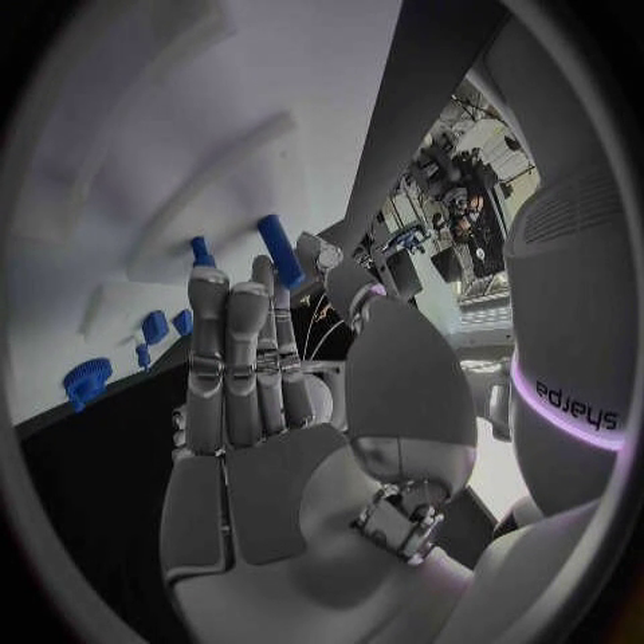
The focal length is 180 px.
* **depth reading for the raised white block at (203,201):** 3in.
* **camera-to-spot at (444,208) distance:** 65in.
* **camera-nearest of the blue peg at (279,250) and the spot at (397,250):** The blue peg at (279,250).
* **distance from camera to the spot at (352,236):** 13in.
